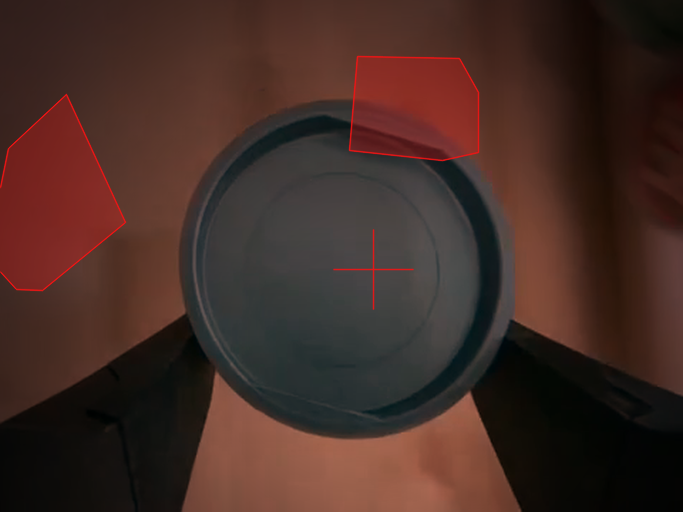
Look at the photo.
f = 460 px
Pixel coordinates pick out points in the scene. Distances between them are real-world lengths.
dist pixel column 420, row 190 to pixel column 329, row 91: 0.112 metres
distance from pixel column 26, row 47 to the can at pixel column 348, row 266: 0.144 metres
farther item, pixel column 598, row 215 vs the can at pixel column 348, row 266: Pixel column 598, row 215
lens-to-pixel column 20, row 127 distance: 0.149 metres
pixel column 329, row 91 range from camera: 0.192 metres
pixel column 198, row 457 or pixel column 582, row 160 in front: Pixel column 198, row 457
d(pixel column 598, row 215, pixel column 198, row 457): 0.219 metres
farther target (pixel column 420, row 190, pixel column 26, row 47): Pixel column 26, row 47
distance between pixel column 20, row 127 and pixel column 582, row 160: 0.248 metres
